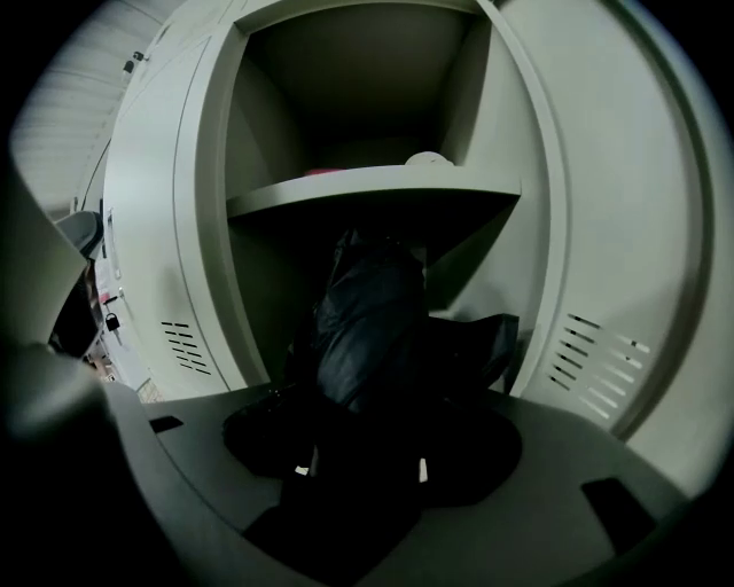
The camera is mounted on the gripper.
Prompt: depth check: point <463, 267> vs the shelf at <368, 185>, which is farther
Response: Point <463, 267>.

